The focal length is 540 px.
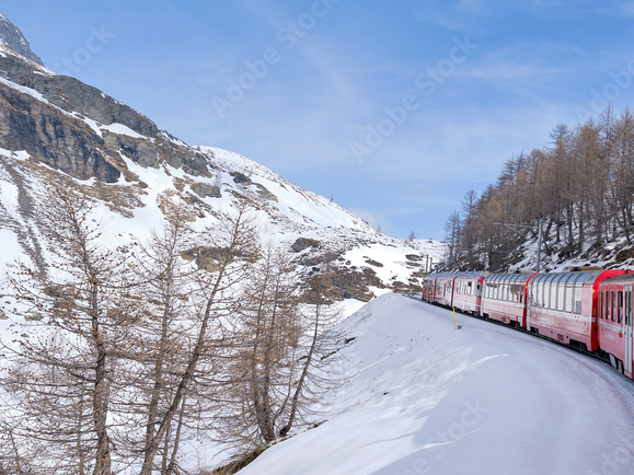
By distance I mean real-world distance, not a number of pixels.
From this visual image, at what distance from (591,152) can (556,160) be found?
7.80 meters

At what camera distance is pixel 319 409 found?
87.9 feet

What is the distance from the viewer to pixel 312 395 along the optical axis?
28248 mm

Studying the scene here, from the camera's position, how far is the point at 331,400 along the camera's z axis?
28285 millimetres

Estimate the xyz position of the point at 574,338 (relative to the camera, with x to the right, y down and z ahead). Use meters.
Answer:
(9.85, 3.90, 20.22)

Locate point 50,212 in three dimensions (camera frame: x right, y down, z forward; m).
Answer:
(-5.87, -0.51, 12.34)

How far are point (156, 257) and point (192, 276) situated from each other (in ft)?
3.37

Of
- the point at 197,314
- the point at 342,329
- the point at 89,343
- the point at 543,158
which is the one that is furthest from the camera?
the point at 543,158

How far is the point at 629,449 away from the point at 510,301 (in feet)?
73.4

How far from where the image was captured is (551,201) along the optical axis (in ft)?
196

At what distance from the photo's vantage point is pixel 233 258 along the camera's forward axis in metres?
15.7

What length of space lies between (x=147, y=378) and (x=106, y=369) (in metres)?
1.19

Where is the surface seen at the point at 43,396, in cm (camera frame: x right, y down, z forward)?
(-612, 359, 1222)

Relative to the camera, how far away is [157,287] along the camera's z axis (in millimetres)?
13560

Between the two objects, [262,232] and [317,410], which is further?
[317,410]

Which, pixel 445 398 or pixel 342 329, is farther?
pixel 342 329

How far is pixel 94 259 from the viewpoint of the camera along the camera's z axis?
12.0m

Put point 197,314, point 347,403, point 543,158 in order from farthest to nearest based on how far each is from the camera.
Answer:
point 543,158 → point 347,403 → point 197,314

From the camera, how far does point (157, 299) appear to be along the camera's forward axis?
1353cm

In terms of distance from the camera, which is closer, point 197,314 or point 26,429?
point 26,429

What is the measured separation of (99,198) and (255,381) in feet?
41.8

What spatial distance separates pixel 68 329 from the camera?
39.1ft

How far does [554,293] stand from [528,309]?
14.6ft
